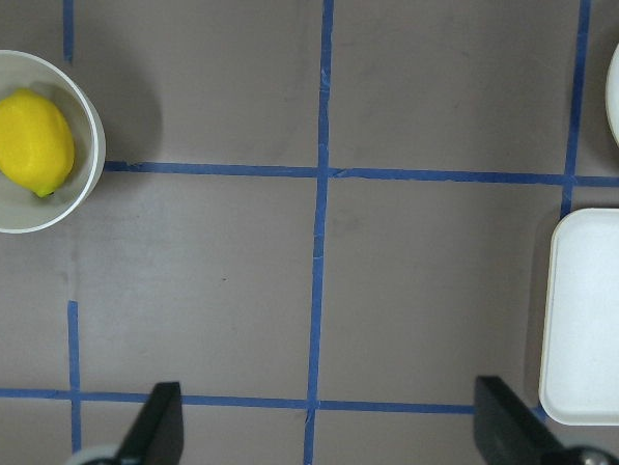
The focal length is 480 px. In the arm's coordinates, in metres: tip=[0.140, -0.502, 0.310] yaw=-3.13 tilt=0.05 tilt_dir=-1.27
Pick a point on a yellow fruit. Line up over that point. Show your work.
Yellow fruit: at (28, 132)
Spot straight below the gripper: (307, 254)
Error right in the image ≈ -0.240 m
Error up in the image ≈ 0.118 m
Image right, in the arm's axes = (cos(yaw), sin(yaw)) = (cos(-3.13), sin(-3.13)) = (-1.000, -0.012)
Image up, in the arm's axes = (-sin(yaw), cos(yaw)) = (0.012, -1.000)
Move = error right × image right + error up × image up = -0.240 × (-1.000, -0.012) + 0.118 × (0.012, -1.000) = (0.241, -0.115) m
New position = tip + move = (0.140, -0.502) + (0.241, -0.115) = (0.381, -0.617) m
Length of the move = √(0.241² + (-0.115)²) = 0.267 m
Lined up before moving (within 0.02 m)? 0.267 ≥ 0.02, so no
